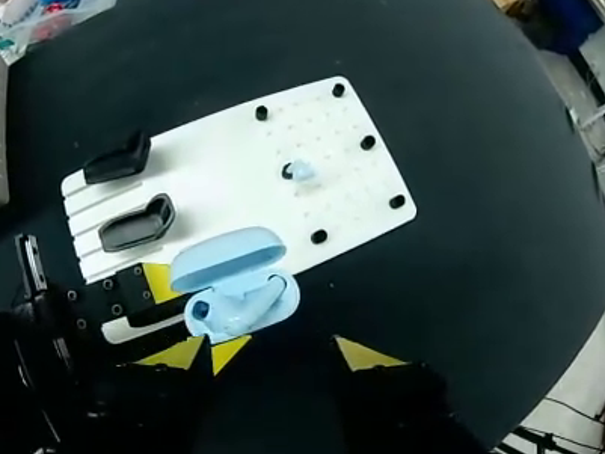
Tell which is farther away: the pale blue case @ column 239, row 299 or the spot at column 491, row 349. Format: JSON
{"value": "spot at column 491, row 349"}
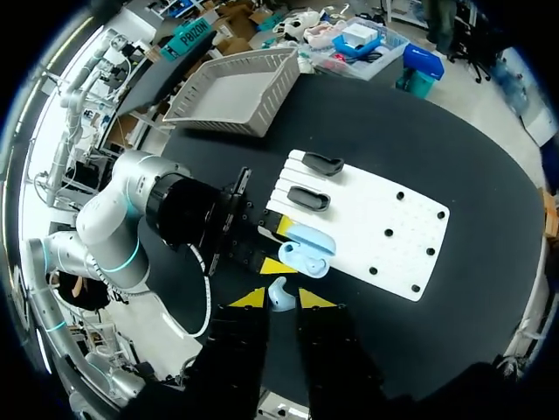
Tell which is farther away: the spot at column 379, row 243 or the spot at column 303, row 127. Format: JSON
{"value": "spot at column 303, row 127"}
